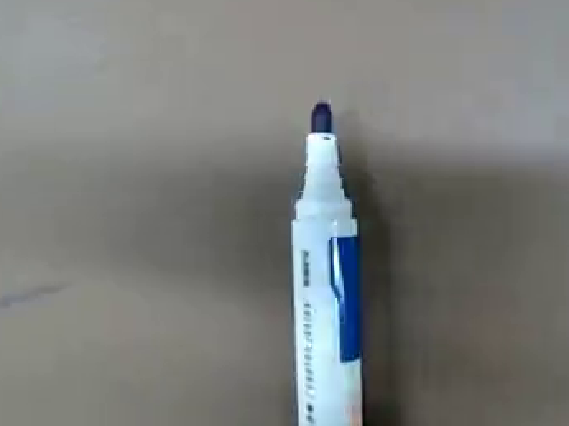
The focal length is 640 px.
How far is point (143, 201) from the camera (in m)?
0.16
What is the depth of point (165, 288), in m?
0.16
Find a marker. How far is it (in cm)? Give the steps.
Location: (328, 339)
Endpoints: (296, 372), (361, 370)
Size in pixels = √((361 − 296)² + (372 − 370)²) = 65 px
Actual size ≈ 1.4 cm
Depth = focal length × actual size / size in pixels = 640 × 1.4 / 65 = 13.8 cm
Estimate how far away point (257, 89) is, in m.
0.15
